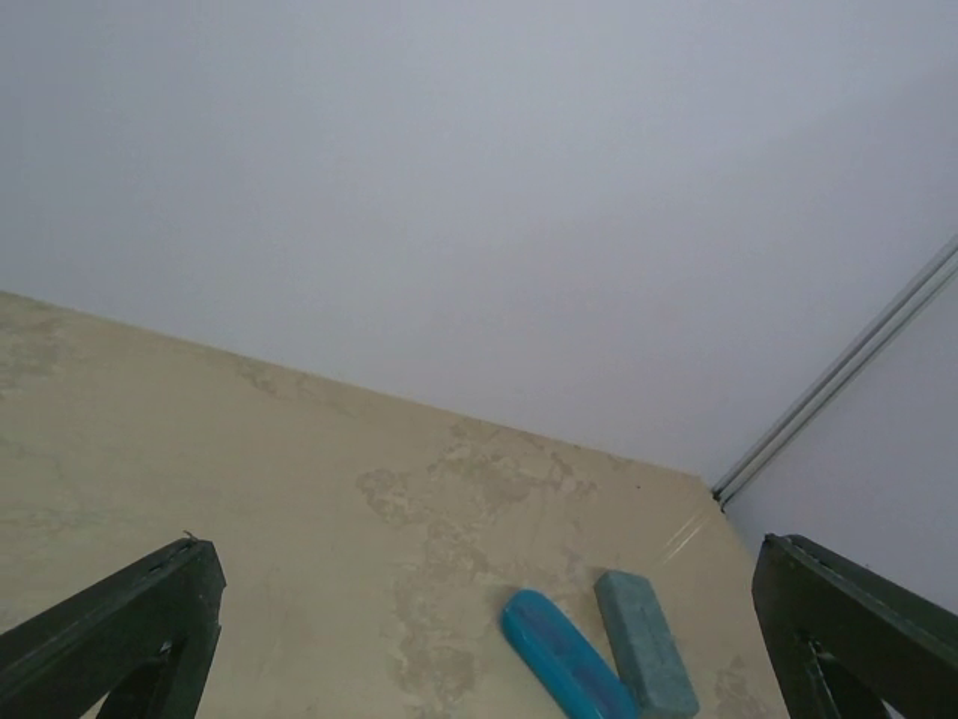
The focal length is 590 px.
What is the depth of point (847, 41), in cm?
63.7
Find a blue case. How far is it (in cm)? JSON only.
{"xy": [547, 640], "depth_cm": 57.4}
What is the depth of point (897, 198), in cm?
77.5
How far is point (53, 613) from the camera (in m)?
0.068
